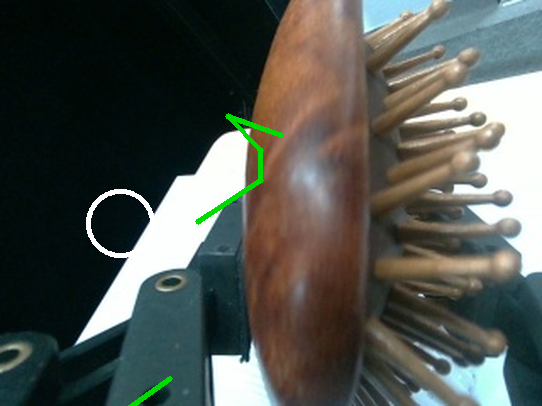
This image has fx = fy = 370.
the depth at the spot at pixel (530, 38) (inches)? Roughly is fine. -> 43 in.
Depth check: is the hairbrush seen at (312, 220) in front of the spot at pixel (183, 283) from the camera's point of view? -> Yes.
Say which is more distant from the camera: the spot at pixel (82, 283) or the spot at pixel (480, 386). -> The spot at pixel (82, 283).
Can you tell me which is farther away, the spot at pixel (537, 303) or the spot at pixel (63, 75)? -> The spot at pixel (63, 75).
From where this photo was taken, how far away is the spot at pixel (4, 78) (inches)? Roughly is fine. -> 39 in.
